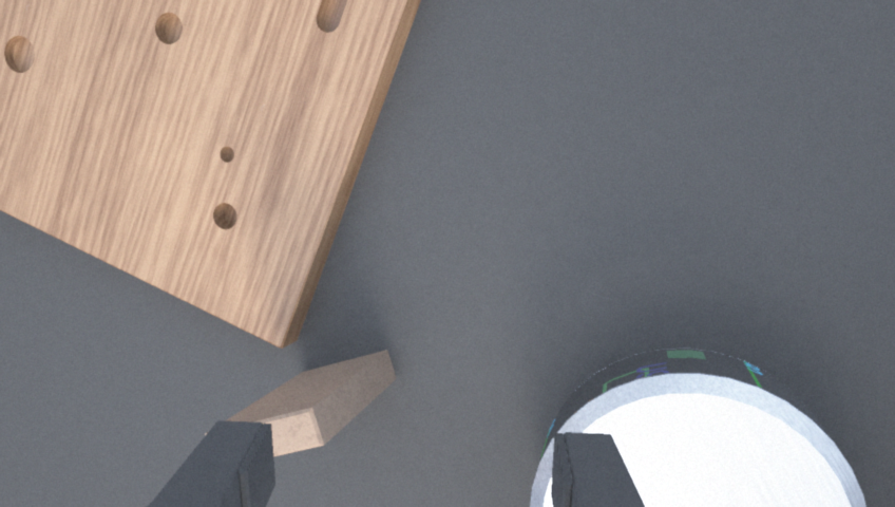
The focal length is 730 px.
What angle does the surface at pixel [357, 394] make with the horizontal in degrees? 90°.
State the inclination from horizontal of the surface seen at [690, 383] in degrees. 45°.
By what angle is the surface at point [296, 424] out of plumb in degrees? 90°.
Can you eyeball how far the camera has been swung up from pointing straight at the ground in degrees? 16°.
